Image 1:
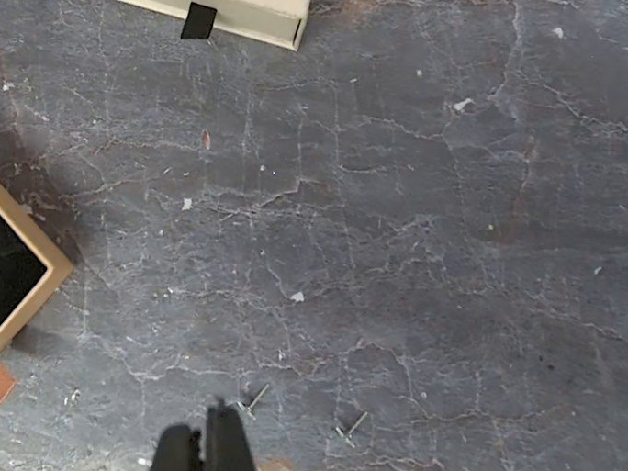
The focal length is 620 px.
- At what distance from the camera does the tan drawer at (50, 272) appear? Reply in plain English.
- The depth is 22cm.
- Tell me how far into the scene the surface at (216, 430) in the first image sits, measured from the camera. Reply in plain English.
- Looks like 10cm.
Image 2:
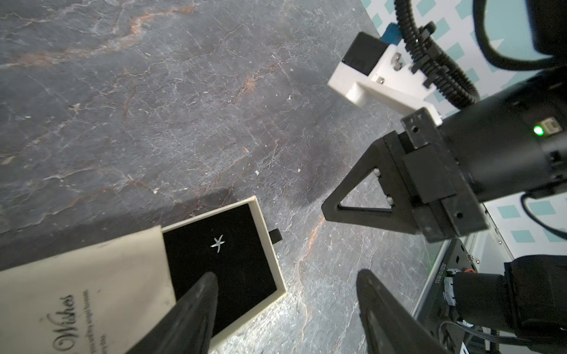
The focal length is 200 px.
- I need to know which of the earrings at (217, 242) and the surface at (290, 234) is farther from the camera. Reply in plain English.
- The surface at (290, 234), by depth.
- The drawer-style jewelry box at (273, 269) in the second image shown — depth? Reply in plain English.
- Maybe 16cm.
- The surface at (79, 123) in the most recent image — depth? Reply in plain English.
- It's about 14cm away.
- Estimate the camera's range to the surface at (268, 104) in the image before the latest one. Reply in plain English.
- It's about 25cm away.
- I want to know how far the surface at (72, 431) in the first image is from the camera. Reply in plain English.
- It's about 24cm away.
